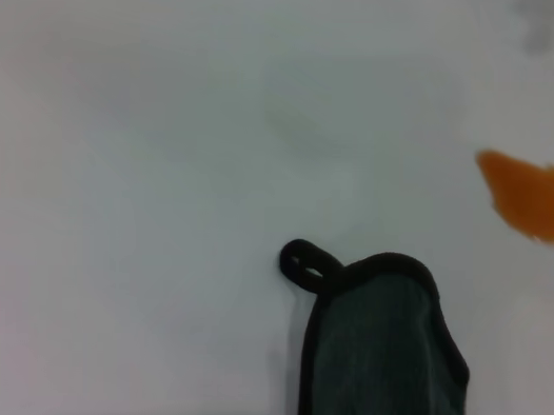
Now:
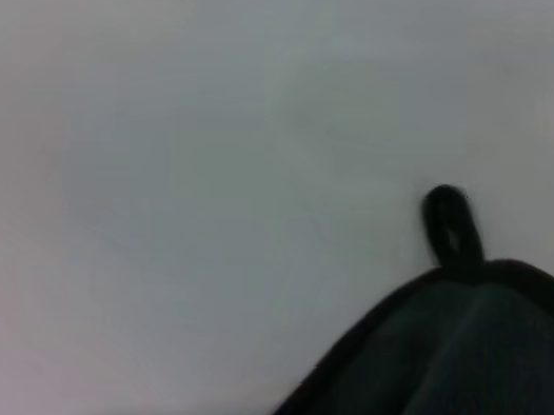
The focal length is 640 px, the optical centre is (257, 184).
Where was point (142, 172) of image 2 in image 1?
[211, 70]
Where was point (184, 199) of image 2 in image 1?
[245, 90]
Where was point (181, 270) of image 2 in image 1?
[246, 139]
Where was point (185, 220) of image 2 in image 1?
[247, 105]
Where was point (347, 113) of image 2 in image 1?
[370, 31]
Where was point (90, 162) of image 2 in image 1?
[169, 62]
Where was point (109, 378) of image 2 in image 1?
[196, 209]
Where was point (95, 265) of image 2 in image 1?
[179, 135]
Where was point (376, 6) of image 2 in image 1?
out of view
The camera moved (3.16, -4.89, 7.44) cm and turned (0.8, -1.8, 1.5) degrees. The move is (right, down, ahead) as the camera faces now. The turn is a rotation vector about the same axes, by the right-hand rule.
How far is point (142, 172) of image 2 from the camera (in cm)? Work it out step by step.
Match in image 1: (211, 70)
Lens distortion: small
Corrected for the turn = (211, 70) rotated by (-0.8, 1.8, -1.5) degrees = (228, 80)
Parallax in y = 80 - 172 = -92 px
Pixels from centre = 80 - 184 = -104 px
Depth = (focal length · move down - pixels from centre · move ahead) / parallax = (640 · (-4.89) - (-104) · 7.44) / (-92) = (-3129.6 - (-773.76)) / (-92) = -2355.84 / (-92) = 25.6 cm
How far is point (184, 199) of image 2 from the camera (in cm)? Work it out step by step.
Match in image 1: (245, 90)
Lens distortion: small
Corrected for the turn = (245, 90) rotated by (-0.8, 1.8, -1.5) degrees = (263, 99)
Parallax in y = 99 - 199 = -100 px
Pixels from centre = 99 - 184 = -85 px
Depth = (focal length · move down - pixels from centre · move ahead) / parallax = (640 · (-4.89) - (-85) · 7.44) / (-100) = (-3129.6 - (-632.4)) / (-100) = -2497.2 / (-100) = 25.0 cm
